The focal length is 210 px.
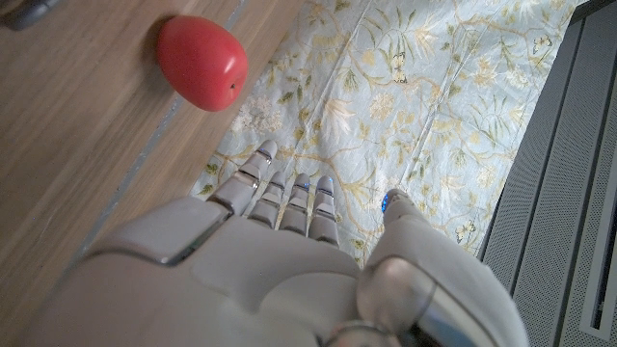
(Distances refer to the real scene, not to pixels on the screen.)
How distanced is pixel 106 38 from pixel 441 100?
77.0 cm

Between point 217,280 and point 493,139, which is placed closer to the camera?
point 217,280

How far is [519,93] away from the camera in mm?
736

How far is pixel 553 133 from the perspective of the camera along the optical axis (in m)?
1.32

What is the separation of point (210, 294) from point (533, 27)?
1156mm

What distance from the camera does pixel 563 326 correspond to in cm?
100.8

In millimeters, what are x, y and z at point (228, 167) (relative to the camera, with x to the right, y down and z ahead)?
(-211, -32, 536)

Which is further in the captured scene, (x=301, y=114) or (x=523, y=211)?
(x=523, y=211)

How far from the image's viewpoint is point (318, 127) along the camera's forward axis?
0.58 m

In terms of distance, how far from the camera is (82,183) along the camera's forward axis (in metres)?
0.20

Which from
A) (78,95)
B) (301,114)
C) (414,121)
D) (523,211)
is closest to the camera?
(78,95)

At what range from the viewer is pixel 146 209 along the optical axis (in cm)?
33.7

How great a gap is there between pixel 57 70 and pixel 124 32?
52 millimetres

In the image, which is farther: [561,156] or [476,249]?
[561,156]

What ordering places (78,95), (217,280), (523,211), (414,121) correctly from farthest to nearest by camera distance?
1. (523,211)
2. (414,121)
3. (78,95)
4. (217,280)

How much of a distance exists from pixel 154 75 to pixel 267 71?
392mm

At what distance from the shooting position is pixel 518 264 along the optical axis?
1.16m

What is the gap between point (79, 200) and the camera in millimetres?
202

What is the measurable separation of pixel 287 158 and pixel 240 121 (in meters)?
0.15

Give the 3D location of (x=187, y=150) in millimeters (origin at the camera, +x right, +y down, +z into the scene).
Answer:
(-218, -49, 375)

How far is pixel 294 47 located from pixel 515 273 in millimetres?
1496

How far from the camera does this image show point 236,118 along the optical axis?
543 mm

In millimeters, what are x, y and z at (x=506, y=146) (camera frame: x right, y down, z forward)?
(661, -111, 728)
